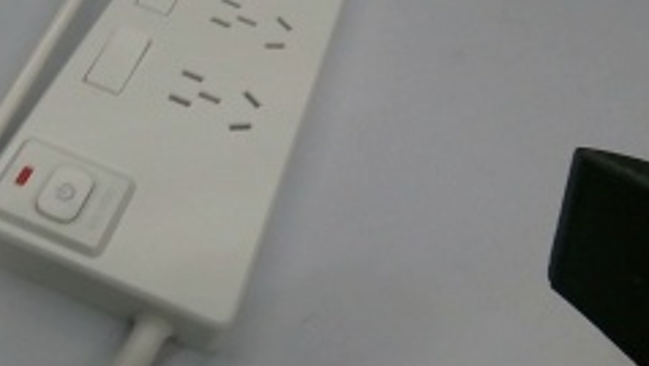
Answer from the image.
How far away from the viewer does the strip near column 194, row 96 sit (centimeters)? 20.7 centimeters
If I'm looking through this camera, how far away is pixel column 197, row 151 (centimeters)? 19.6 centimeters
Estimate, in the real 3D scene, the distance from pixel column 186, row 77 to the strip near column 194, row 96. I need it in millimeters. 9 millimeters
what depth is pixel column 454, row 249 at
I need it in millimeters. 243 millimeters
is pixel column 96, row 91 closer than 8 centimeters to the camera No
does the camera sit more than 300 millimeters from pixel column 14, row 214 No
